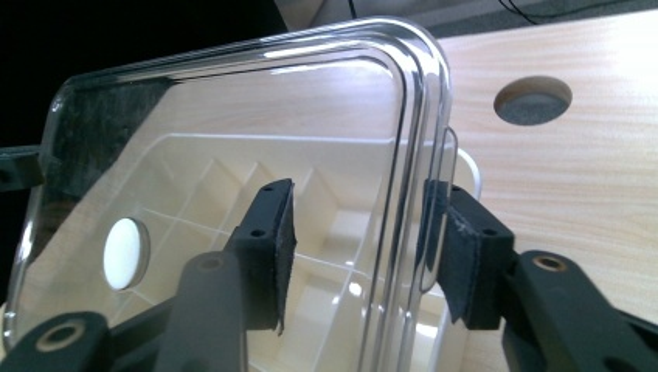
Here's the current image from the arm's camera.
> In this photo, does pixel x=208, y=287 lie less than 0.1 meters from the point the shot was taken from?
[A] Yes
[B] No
A
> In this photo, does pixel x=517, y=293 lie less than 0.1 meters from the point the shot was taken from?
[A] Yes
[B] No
A
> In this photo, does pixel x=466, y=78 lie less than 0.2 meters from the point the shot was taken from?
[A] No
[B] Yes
A
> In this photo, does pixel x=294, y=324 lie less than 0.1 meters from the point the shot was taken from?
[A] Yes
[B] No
B
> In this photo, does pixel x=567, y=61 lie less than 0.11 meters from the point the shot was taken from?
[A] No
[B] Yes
A
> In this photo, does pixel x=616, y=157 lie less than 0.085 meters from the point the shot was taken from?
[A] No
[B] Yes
A
